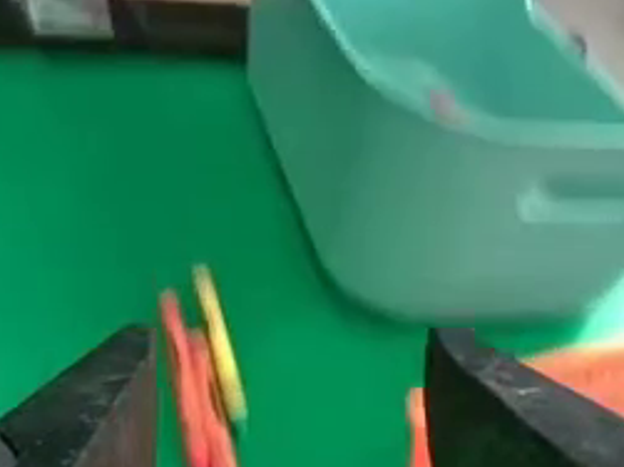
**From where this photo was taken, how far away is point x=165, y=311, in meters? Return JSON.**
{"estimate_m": 0.347}

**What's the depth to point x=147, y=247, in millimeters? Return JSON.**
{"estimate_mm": 382}

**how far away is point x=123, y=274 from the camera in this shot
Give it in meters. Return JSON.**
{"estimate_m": 0.364}

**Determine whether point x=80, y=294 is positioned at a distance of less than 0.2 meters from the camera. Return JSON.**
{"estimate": false}

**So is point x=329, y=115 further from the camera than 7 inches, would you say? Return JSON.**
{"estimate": true}

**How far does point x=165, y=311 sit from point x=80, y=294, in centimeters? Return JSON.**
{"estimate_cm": 3.9}

